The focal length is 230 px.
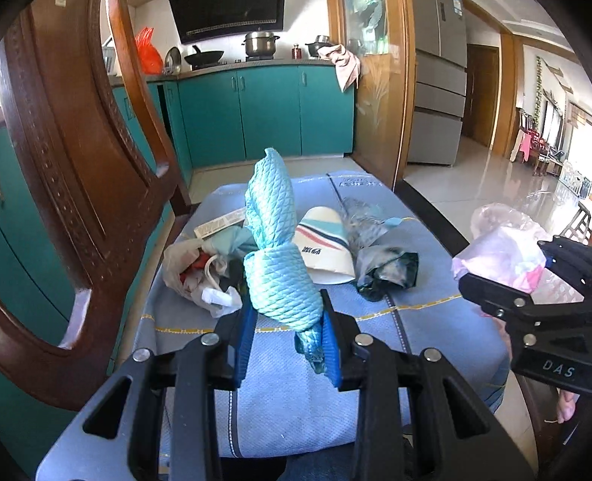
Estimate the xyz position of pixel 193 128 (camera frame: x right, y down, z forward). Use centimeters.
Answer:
(-72.0, -79.2, 137.9)

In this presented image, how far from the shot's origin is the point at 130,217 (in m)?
0.209

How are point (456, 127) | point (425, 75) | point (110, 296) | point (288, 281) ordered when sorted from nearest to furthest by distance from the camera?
point (288, 281), point (110, 296), point (425, 75), point (456, 127)

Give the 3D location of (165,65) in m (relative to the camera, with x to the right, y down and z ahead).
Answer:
(-1.022, -1.399, 1.214)

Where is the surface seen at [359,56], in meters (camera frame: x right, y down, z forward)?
(0.474, -1.319, 1.228)

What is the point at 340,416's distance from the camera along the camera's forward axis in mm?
144

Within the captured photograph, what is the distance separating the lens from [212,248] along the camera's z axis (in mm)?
228

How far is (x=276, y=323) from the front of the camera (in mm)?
219

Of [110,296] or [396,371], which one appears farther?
[110,296]

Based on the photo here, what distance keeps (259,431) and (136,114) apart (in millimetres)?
441

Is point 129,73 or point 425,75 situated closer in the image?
point 129,73

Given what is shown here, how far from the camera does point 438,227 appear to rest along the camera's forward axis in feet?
3.338

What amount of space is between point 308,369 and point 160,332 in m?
0.161

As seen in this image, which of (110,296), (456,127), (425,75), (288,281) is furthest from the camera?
(456,127)

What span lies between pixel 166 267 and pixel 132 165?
142 millimetres

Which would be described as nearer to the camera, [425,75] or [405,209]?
[405,209]

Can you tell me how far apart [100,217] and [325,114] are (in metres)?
1.665

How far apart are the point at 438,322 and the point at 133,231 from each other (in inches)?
13.58

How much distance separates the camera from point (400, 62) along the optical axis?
84.4 centimetres

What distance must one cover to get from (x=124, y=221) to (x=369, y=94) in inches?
62.79

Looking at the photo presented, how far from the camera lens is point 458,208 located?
121.7 cm

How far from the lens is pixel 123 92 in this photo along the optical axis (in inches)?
22.08

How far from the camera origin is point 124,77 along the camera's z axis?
215 mm
